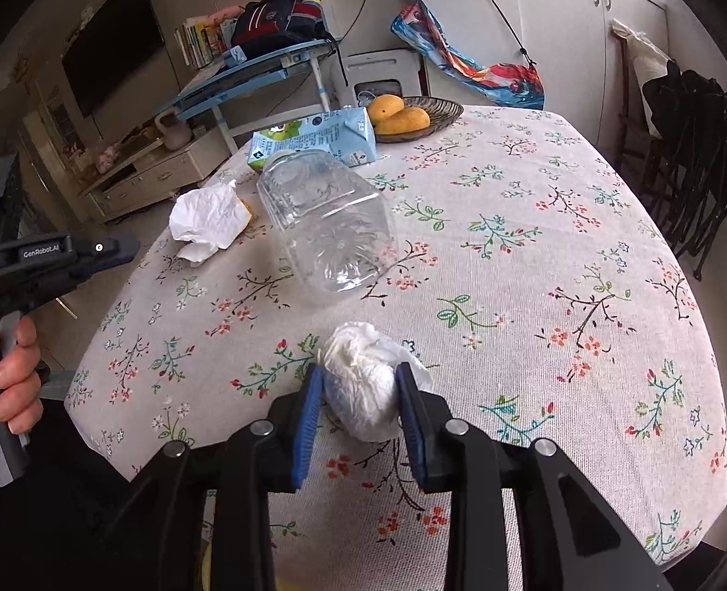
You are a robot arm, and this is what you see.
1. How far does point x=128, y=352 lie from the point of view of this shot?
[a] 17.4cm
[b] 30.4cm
a
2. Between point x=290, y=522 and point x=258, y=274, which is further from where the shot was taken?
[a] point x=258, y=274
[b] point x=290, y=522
a
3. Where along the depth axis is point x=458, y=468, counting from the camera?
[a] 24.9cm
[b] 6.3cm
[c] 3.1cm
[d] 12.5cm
b
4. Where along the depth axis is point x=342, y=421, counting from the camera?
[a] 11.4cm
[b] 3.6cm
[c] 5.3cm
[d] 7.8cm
a
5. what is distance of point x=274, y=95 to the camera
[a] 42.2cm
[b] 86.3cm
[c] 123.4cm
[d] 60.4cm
c
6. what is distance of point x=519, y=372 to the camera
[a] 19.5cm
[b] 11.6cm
b
